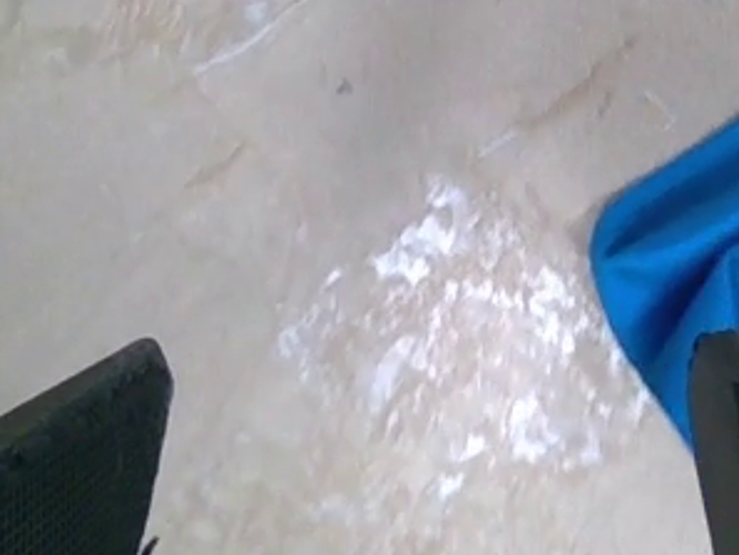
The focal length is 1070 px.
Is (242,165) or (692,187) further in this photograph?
(242,165)

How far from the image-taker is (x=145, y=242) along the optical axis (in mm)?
275

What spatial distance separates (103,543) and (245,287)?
157 millimetres

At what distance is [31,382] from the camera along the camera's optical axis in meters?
0.294

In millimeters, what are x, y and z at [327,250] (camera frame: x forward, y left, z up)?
(264, 9, 7)

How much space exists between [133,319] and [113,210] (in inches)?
1.12

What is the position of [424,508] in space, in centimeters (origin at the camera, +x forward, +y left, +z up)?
(27.6, -1.5, -5.8)

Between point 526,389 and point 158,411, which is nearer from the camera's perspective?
point 158,411

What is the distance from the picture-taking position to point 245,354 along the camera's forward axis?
0.277 m

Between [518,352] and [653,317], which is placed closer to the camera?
[653,317]

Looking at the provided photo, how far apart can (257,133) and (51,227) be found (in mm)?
61

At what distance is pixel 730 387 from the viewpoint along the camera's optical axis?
126mm

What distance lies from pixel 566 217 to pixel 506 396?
0.155ft

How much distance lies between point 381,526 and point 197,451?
0.051 m

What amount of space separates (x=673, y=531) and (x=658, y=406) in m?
0.032

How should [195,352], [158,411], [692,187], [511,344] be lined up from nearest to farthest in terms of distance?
[158,411], [692,187], [511,344], [195,352]

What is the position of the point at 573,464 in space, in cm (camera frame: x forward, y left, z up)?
(26.3, -5.0, -4.5)

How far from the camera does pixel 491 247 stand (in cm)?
25.3

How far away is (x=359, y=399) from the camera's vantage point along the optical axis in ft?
0.893

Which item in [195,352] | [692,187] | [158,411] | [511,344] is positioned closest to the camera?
[158,411]

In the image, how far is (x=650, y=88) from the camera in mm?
234

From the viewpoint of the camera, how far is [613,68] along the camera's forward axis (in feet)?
0.771

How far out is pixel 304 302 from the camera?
0.269 meters
